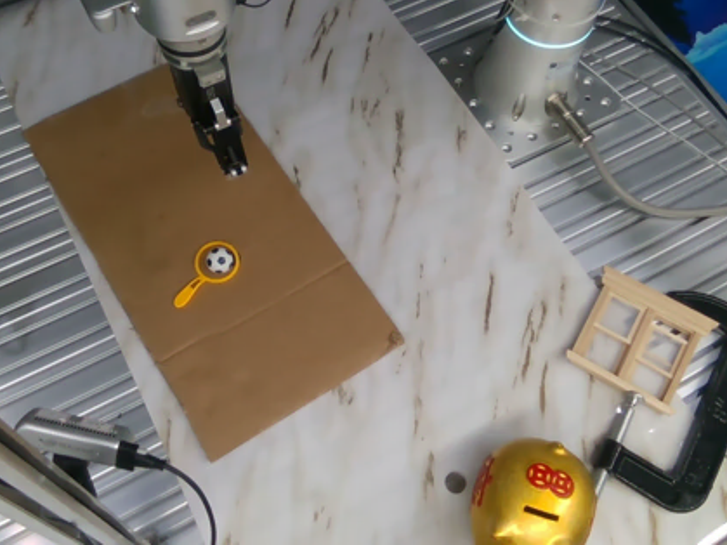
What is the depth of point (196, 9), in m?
0.709
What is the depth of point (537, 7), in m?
1.029
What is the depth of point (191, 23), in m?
0.721
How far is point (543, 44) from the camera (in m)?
1.074
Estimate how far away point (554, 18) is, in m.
1.030
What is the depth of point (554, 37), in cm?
105.9
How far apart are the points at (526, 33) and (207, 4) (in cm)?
52.0
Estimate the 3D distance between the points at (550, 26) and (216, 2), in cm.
50.9
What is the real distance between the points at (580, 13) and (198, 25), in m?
0.534
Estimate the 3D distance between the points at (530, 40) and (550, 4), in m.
0.073
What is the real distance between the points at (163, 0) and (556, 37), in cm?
57.1
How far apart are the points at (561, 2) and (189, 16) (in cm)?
51.3
